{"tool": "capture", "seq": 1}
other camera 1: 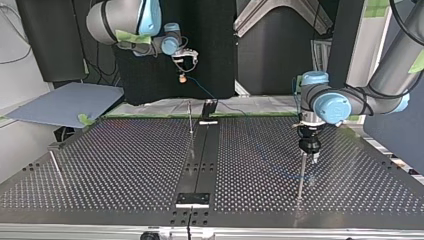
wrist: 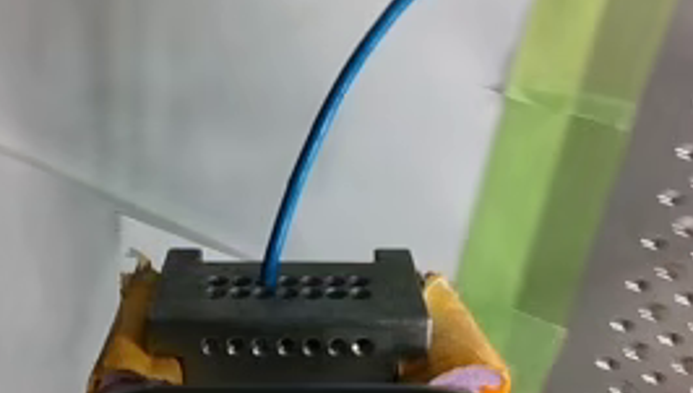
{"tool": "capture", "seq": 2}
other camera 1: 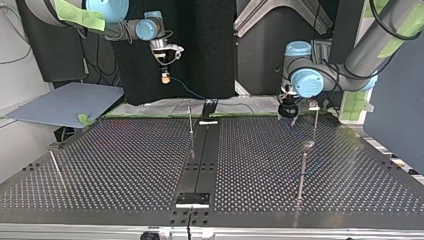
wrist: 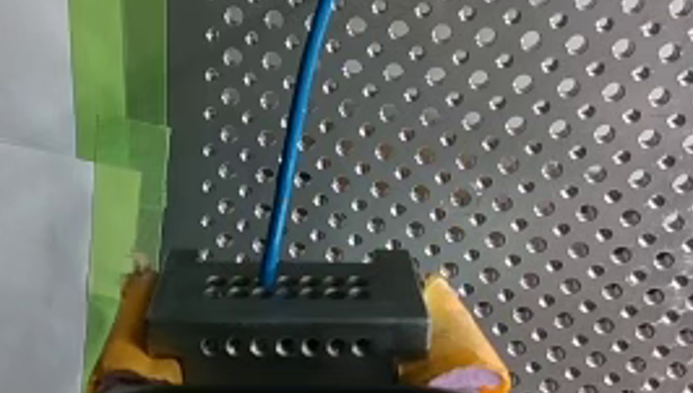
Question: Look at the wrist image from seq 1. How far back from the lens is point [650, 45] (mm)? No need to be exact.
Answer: 317mm

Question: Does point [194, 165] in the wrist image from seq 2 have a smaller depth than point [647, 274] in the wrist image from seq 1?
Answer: no

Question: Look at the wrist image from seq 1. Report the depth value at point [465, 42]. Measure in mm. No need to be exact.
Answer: 336mm

